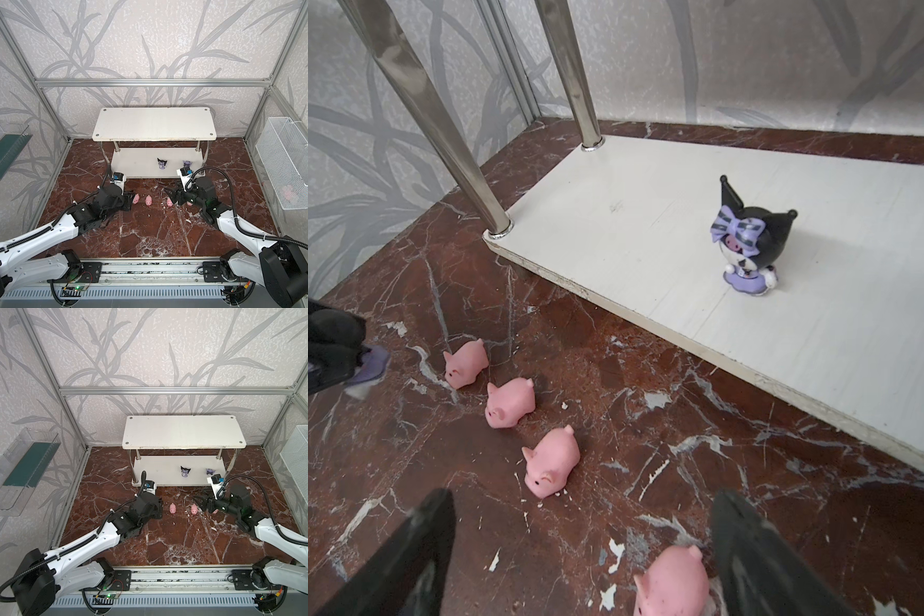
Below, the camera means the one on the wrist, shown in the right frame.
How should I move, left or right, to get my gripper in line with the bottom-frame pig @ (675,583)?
right
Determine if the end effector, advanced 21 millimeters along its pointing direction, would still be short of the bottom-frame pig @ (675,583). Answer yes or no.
Yes.
